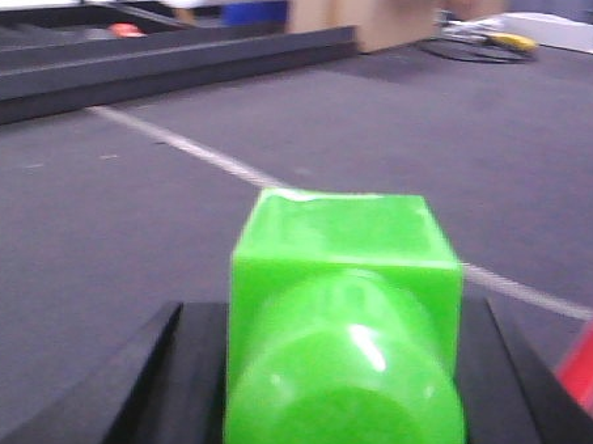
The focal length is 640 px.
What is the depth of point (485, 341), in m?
0.110
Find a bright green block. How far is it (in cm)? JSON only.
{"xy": [343, 409], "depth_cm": 8.1}
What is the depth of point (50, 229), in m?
0.744
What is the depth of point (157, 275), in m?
0.673
